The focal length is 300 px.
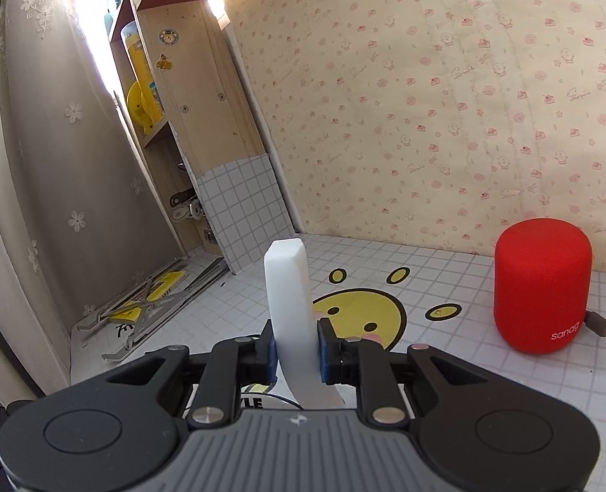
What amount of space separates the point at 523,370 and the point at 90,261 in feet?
2.13

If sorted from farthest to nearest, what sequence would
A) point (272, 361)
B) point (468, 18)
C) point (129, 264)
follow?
1. point (129, 264)
2. point (468, 18)
3. point (272, 361)

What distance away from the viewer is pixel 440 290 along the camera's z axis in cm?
27.9

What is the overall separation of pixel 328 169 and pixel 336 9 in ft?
0.70

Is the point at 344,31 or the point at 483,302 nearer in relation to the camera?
the point at 483,302

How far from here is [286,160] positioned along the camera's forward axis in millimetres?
463

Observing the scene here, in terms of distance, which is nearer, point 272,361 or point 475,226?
point 272,361

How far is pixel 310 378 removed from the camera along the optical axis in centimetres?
11.0

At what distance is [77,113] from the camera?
1.279ft

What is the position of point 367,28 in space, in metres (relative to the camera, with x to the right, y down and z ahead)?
(0.066, -0.222, 0.252)

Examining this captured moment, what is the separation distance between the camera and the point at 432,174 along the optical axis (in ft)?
1.01

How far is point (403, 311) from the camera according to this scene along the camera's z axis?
10.71 inches

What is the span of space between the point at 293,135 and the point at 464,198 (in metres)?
0.25

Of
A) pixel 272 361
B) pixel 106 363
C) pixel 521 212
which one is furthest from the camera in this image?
pixel 106 363

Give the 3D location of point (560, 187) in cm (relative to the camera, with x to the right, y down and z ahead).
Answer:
(23.3, -5.4, 20.2)

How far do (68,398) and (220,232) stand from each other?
404mm

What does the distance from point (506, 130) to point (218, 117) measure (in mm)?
380

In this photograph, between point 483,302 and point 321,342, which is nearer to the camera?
point 321,342

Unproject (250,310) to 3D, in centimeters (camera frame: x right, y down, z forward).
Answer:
(-6.3, 7.6, 35.9)

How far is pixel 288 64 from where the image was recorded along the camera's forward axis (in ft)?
1.14

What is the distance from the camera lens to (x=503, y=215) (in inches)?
10.43

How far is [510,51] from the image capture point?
0.17 m

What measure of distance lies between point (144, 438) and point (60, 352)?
44.8 cm
